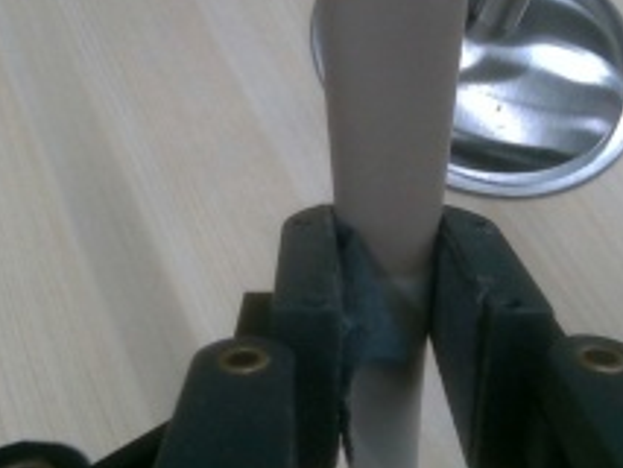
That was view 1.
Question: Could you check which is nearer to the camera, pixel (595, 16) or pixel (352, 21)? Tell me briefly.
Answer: Of pixel (595, 16) and pixel (352, 21), the one in front from the camera's view is pixel (352, 21).

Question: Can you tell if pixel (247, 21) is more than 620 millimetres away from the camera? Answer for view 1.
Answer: no

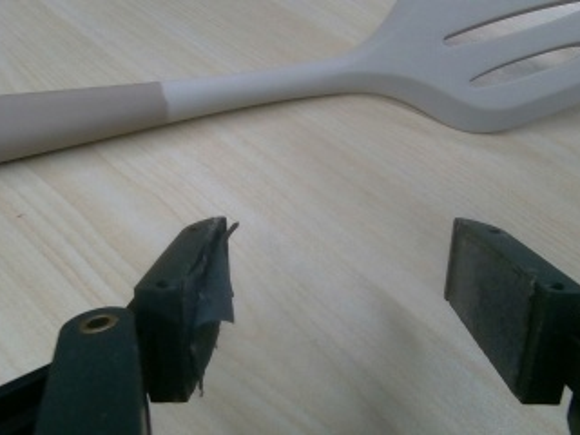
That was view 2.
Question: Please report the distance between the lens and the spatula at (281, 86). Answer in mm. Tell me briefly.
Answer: The camera is separated from the spatula at (281, 86) by 169 millimetres.

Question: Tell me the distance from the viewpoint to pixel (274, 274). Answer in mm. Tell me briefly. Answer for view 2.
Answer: Relative to the camera, pixel (274, 274) sits at a depth of 134 millimetres.

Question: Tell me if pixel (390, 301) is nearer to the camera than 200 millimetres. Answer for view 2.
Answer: yes

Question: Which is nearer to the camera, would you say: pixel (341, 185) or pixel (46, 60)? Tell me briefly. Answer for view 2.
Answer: From the camera's viewpoint, the closer of pixel (341, 185) and pixel (46, 60) is pixel (341, 185).

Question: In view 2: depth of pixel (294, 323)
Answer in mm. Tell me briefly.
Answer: In camera coordinates, pixel (294, 323) has a depth of 126 millimetres.

